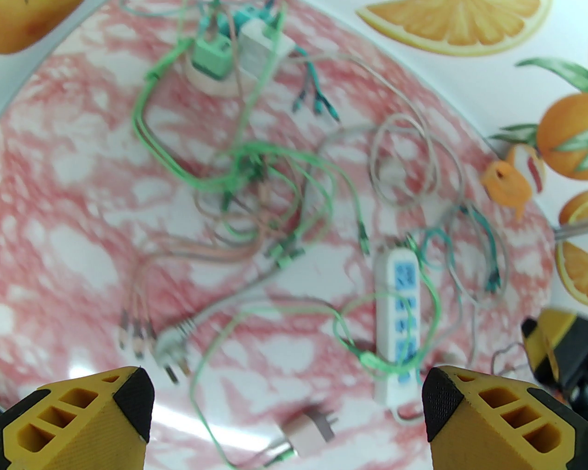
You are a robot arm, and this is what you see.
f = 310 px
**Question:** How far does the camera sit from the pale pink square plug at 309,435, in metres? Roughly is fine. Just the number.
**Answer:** 0.27

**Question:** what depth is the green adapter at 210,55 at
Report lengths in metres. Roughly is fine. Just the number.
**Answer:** 0.26

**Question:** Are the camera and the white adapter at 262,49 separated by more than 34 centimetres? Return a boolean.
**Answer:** False

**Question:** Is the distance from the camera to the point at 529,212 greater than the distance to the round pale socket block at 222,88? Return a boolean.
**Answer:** True

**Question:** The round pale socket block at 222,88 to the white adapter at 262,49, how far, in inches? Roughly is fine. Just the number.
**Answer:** 3

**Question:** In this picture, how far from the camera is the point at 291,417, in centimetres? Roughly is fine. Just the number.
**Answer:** 29

